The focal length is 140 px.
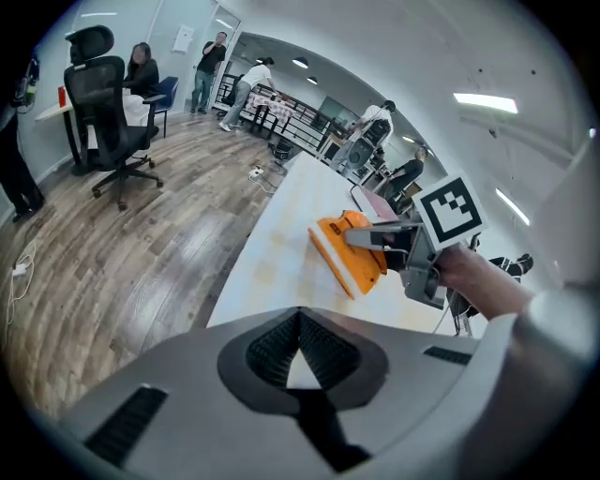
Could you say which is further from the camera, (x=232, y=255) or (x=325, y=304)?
(x=232, y=255)

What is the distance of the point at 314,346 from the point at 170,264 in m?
1.006

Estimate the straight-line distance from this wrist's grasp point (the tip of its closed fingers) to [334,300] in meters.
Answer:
0.111

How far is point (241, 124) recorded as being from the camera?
249.6 centimetres

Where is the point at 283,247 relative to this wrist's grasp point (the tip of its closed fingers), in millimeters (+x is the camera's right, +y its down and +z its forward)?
(-33, -41, 105)

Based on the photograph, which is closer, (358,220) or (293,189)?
(358,220)

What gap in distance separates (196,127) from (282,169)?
170.5cm

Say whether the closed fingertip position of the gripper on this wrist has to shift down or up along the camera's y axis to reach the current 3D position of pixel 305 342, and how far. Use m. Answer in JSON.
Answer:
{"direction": "down", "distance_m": 0.024}

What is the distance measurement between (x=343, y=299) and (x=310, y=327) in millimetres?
145

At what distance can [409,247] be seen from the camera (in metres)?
0.162

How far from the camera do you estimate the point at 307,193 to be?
0.359m

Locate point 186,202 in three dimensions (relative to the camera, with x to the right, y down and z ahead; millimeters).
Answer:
(-926, -302, 953)

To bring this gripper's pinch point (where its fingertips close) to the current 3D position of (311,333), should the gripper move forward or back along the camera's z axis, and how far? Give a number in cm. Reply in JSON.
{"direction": "back", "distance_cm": 2.4}

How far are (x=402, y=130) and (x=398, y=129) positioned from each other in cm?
12.2

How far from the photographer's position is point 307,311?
101mm

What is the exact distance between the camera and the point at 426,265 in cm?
14.2

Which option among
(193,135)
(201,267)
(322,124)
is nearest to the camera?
(201,267)

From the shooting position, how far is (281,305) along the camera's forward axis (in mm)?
161

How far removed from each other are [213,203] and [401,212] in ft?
11.937

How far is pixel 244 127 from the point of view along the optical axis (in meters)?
2.445

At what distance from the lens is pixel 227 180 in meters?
1.330

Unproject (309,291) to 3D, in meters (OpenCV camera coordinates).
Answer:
(0.014, 0.072, 0.193)

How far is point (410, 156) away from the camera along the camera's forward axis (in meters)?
3.488

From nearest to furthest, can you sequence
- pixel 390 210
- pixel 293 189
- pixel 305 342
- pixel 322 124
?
pixel 305 342 → pixel 293 189 → pixel 390 210 → pixel 322 124

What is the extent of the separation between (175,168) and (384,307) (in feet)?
6.099

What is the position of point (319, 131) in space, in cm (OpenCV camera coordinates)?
(47.7, -266.7, 296.7)

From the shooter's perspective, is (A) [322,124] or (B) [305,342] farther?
(A) [322,124]
